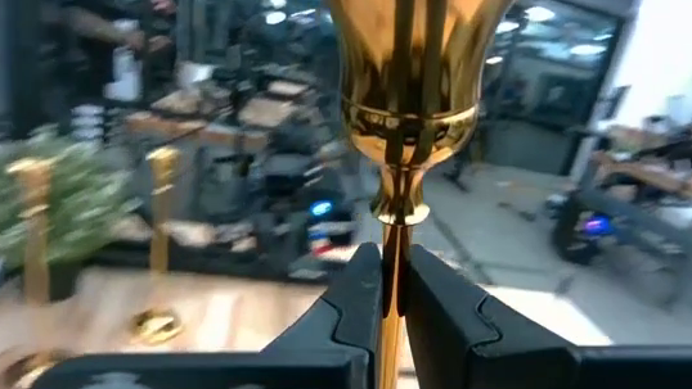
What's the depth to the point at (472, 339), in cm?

That's 6.2 cm.

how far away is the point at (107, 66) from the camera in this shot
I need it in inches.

The depth is 95.4 in.

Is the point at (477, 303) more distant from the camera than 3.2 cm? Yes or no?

yes

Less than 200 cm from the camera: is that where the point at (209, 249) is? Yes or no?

yes

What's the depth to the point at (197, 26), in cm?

Roughly 264.8 cm.

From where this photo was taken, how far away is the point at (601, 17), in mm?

About 4040 mm.

